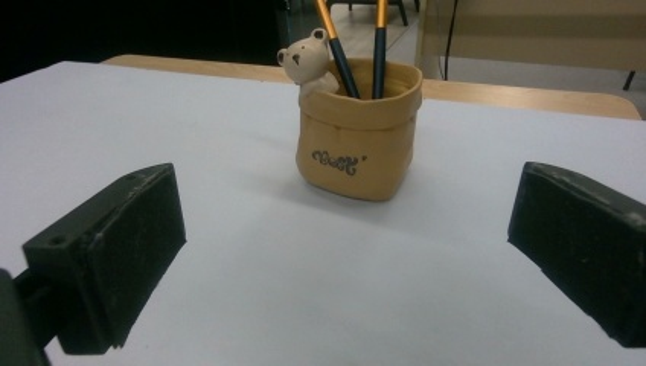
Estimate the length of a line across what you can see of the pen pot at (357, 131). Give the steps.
Real size ≈ 9.8 cm
Edge pixels: (347, 195), (367, 59)
Apparent size = sqrt((367 - 347)^2 + (195 - 59)^2) = 137 px
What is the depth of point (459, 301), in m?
0.166
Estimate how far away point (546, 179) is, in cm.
7.9
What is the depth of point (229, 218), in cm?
22.9
